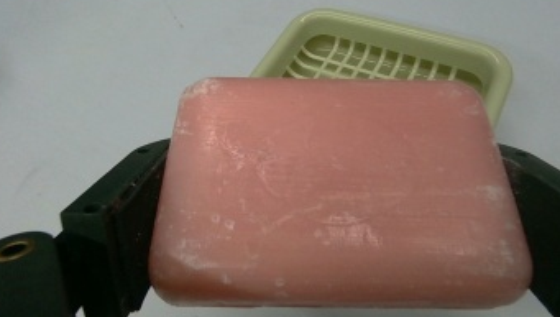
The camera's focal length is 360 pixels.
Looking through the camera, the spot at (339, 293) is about 6.5 centimeters away.
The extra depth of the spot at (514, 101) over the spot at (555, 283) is 12.0 centimeters.
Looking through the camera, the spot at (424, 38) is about 18.1 centimeters away.
